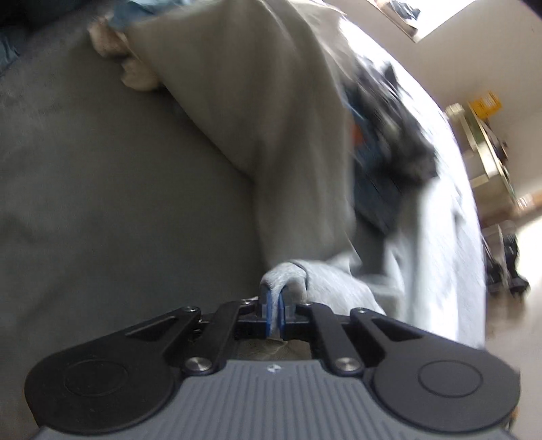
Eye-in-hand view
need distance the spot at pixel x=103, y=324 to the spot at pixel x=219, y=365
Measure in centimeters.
roughly 17.9 centimeters
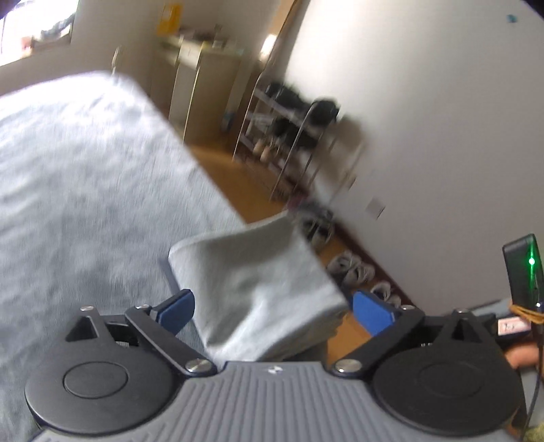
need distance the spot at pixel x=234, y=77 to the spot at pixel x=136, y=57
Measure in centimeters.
roughly 92.8 centimeters
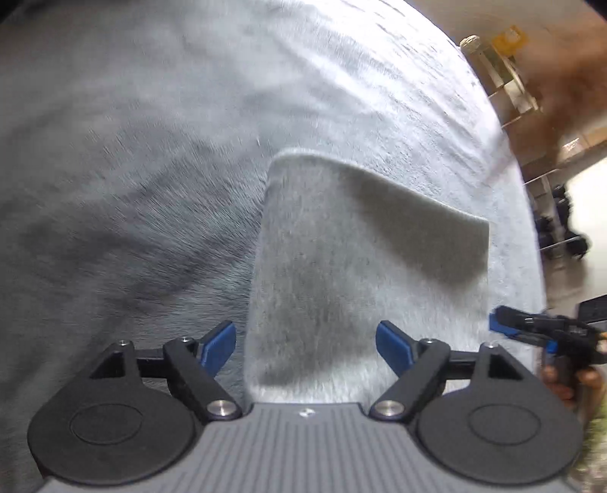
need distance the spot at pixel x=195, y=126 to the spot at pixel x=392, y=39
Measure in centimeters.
roughly 55.8 centimeters
